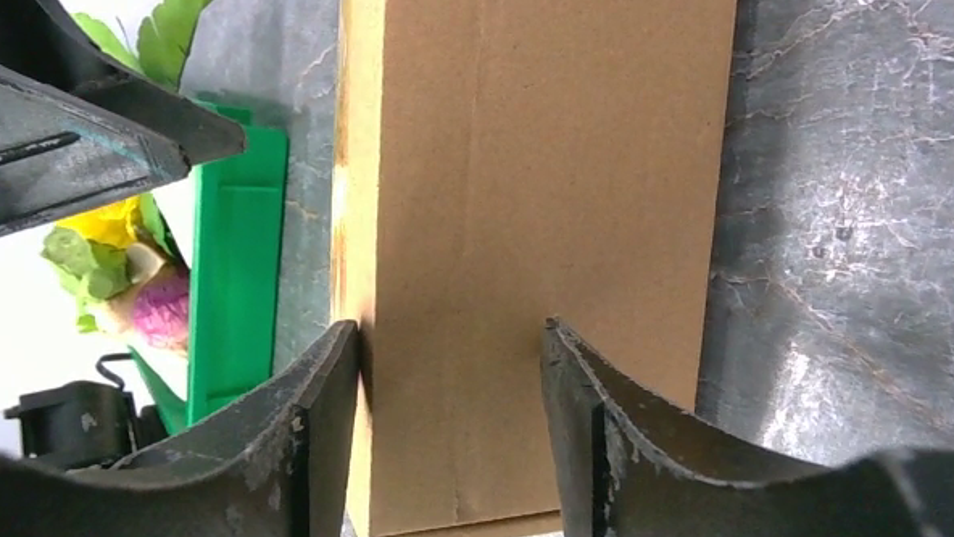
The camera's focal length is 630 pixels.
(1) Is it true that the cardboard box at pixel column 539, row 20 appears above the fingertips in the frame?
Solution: yes
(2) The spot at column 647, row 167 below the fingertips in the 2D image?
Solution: no
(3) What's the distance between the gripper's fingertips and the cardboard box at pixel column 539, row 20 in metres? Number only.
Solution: 0.075
